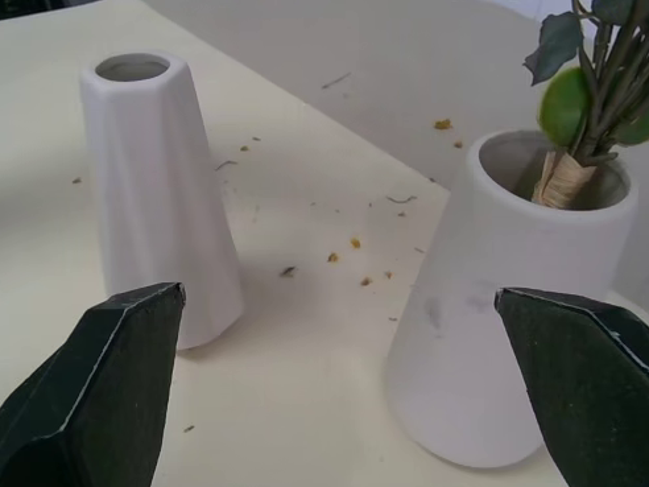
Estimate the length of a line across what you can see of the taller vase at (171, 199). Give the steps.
True size ≈ 5.7 cm
Endpoints: (98, 209), (219, 193)
Size in the image = sqrt((219 - 98)^2 + (209 - 193)^2) = 122 px
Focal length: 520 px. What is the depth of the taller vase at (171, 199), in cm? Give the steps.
Depth = focal length * true size / size in the image = 520 * 5.7 / 122 = 24.3 cm
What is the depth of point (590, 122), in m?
0.172
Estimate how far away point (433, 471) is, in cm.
24.4
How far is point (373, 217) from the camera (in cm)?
38.8
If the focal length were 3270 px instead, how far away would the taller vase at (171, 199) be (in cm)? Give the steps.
Depth = focal length * true size / size in the image = 3270 * 5.7 / 122 = 152.8 cm
